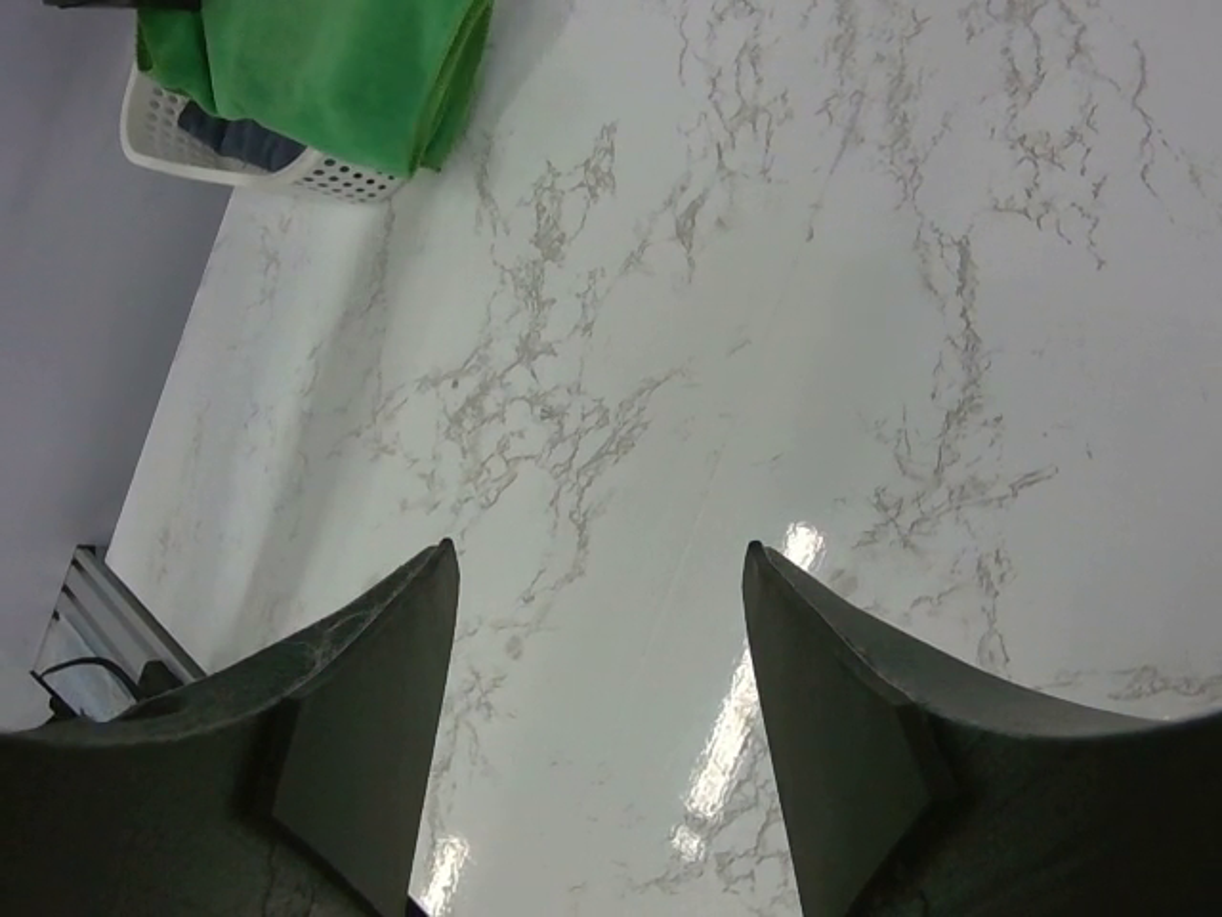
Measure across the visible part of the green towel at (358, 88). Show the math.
Real size ≈ 22.2 cm
Edge pixels: (167, 88), (474, 88)
Size in pixels = 474 - 167 = 307 px
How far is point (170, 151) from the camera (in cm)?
66.3
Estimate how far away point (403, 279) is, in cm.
54.4
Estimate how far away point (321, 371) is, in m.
0.581
